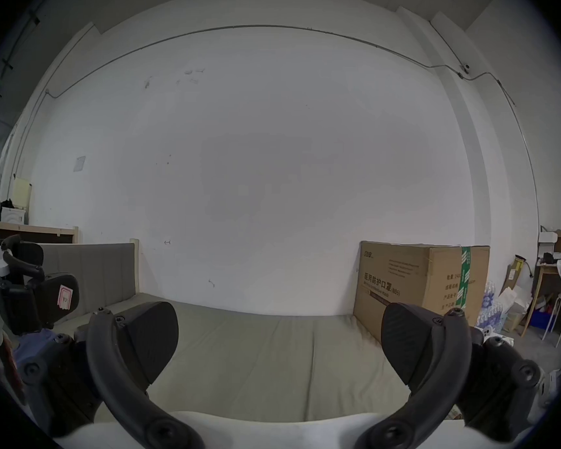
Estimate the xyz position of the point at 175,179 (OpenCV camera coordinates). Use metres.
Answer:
(-0.706, -0.296, 1.091)

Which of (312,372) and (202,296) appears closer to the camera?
(312,372)

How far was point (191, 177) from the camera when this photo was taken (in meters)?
1.094

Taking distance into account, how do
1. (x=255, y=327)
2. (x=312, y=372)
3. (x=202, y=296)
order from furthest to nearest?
(x=202, y=296)
(x=255, y=327)
(x=312, y=372)

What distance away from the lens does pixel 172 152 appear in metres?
1.100

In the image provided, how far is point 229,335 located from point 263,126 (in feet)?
4.073

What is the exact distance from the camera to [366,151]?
1125 millimetres

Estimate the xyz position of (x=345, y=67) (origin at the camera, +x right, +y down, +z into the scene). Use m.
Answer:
(0.568, -1.368, 1.161)

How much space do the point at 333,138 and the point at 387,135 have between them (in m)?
0.454

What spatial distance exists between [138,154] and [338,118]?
60.62 inches

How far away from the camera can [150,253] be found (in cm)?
106.2

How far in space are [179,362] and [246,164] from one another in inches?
42.83

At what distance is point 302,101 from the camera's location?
1136 mm

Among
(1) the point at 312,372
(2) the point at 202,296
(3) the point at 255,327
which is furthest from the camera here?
(2) the point at 202,296

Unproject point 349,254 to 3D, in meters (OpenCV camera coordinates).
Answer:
(0.430, 0.190, 1.098)

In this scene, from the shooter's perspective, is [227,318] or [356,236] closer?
[227,318]

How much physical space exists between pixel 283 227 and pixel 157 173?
0.968 meters

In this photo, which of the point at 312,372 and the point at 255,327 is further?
the point at 255,327

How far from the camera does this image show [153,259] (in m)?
1.061

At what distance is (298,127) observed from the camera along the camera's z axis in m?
1.125

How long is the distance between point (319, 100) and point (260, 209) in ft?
3.016

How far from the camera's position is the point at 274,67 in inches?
45.34

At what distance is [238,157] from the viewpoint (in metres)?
1.107
